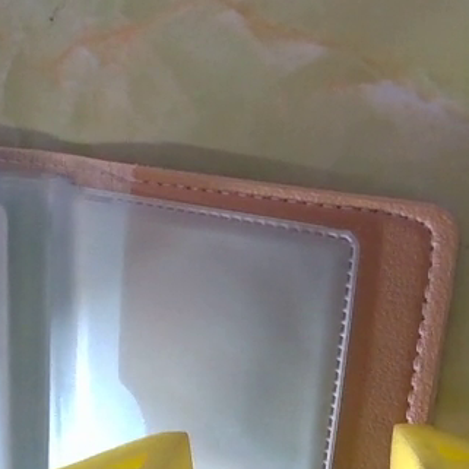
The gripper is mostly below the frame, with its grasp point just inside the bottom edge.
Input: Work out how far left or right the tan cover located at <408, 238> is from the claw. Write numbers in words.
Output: two centimetres right
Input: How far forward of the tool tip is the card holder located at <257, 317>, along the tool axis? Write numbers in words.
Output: two centimetres
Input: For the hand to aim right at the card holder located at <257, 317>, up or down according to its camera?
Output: up
